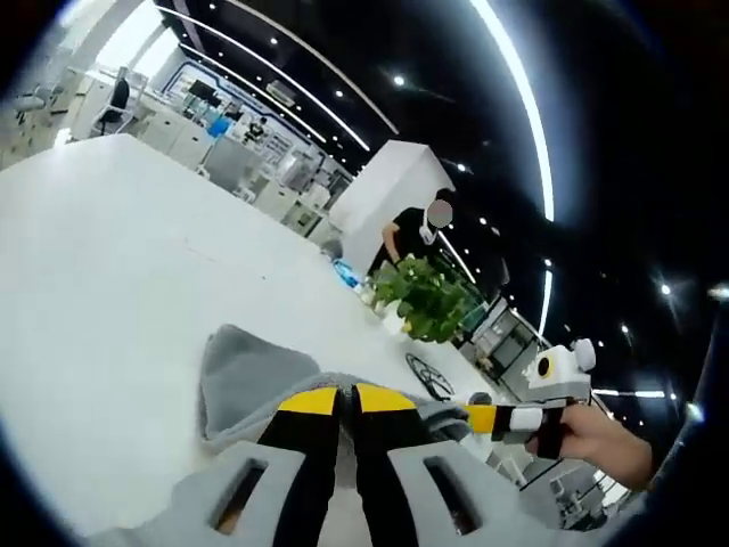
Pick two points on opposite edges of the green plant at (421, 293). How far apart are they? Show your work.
True span ≈ 20.0 cm
Edge pixels: (404, 319), (436, 271)
Apparent span = √((436 - 404)² + (319 - 271)²) = 58 px
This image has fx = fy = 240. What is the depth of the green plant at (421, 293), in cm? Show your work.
Distance from the camera = focal length · true span / apparent span = 240 · 20.0 / 58 = 82.8 cm
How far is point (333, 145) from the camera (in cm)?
533.4
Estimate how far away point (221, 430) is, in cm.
17.2
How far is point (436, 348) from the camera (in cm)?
120.1
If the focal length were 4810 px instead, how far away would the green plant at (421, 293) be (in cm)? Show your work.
Distance from the camera = focal length · true span / apparent span = 4810 · 20.0 / 58 = 1658.6 cm
